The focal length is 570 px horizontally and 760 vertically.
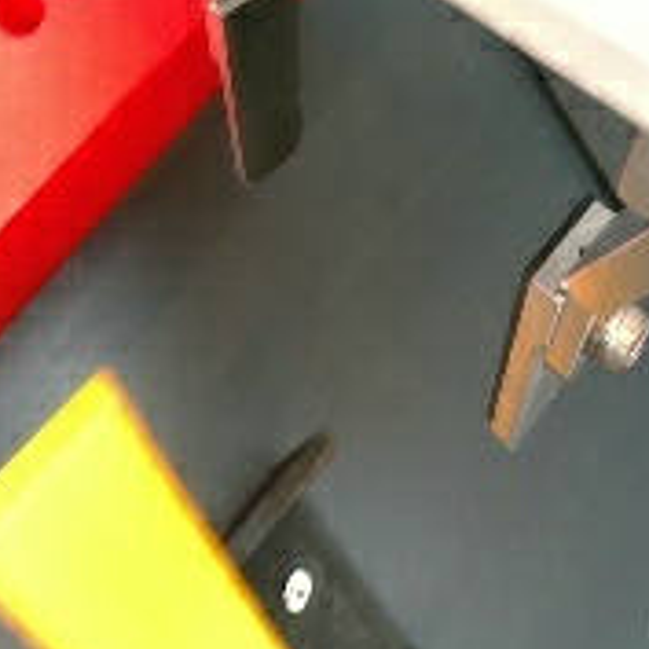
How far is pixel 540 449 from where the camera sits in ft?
0.88

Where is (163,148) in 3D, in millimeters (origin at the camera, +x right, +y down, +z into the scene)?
(-68, -56, 250)

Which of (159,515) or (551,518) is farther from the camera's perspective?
(551,518)

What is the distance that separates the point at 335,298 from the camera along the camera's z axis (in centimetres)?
25.7

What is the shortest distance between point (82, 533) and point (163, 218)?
13.9cm

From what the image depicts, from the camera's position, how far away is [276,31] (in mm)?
150

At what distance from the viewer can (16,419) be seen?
215 mm

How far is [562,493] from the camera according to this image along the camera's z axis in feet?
0.88

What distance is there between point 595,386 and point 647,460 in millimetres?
40

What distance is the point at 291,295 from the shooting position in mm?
252

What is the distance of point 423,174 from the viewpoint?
0.28 metres

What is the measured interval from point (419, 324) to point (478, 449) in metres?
0.05

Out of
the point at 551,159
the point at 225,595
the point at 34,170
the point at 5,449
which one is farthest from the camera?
the point at 551,159

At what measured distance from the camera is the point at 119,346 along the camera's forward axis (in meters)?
0.23

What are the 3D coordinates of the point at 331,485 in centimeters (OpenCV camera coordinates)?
(0.3, 5.1, 24.0)

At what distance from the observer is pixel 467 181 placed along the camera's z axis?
28.9 cm

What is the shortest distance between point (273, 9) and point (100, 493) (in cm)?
9.5

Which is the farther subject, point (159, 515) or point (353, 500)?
point (353, 500)

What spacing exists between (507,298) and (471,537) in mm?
90

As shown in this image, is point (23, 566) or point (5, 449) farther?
point (5, 449)

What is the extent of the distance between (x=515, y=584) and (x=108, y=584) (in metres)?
0.19

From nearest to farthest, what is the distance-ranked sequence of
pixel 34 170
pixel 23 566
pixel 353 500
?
pixel 23 566
pixel 34 170
pixel 353 500

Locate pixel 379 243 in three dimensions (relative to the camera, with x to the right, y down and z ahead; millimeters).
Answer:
(26, -28, 269)
